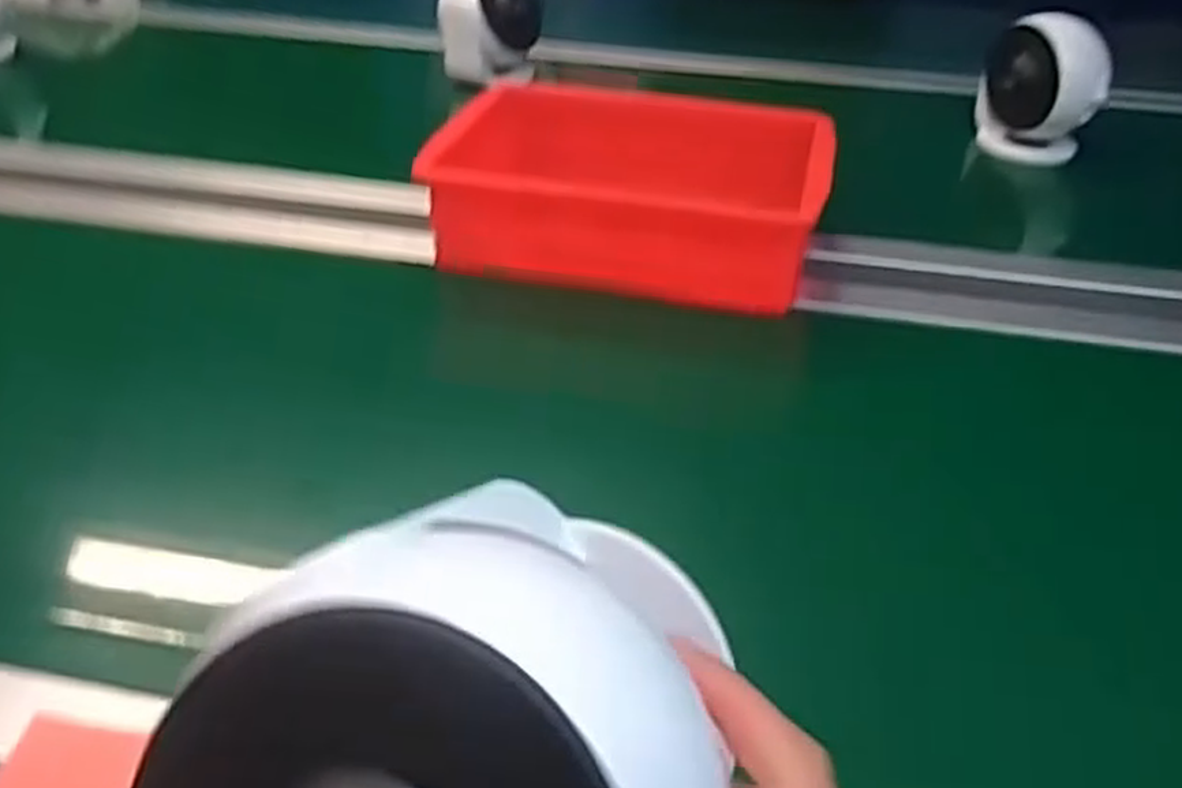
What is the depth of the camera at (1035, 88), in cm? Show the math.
Endpoints: (1043, 12), (1043, 167)
True span ~ 15.5 cm
Span in the image = 167 - 12 = 155 px
Focal length ~ 1030 px
Distance = focal length * true span / span in the image = 1030 * 15.5 / 155 = 103.0 cm
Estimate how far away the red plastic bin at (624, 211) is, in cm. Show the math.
Endpoints: (413, 164), (823, 211)
True span ~ 33.8 cm
Span in the image = sqrt((823 - 413)**2 + (211 - 164)**2) = 413 px
Distance = focal length * true span / span in the image = 1030 * 33.8 / 413 = 84.3 cm
